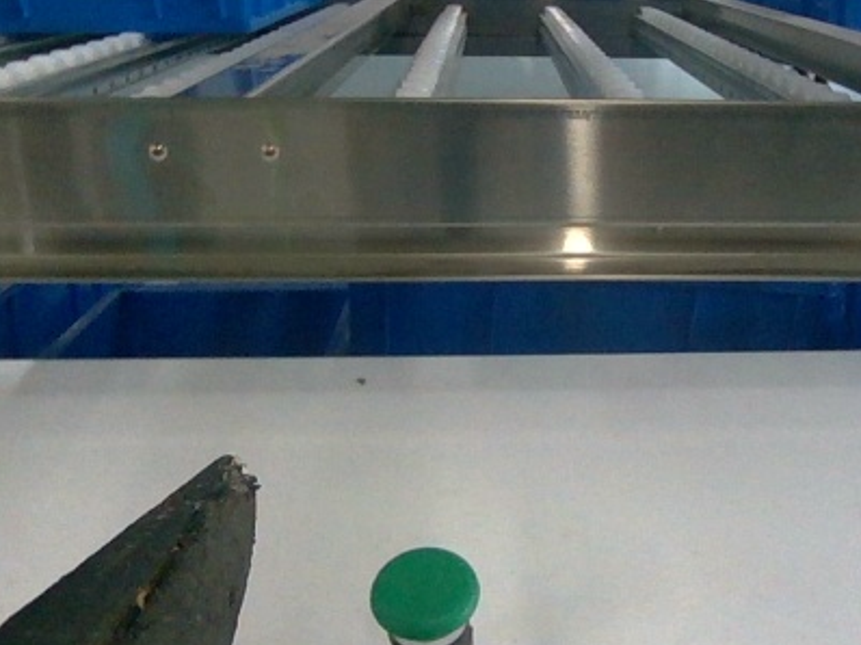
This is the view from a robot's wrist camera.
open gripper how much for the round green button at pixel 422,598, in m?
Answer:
Around 0.04m
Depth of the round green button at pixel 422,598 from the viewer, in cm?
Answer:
Around 29cm
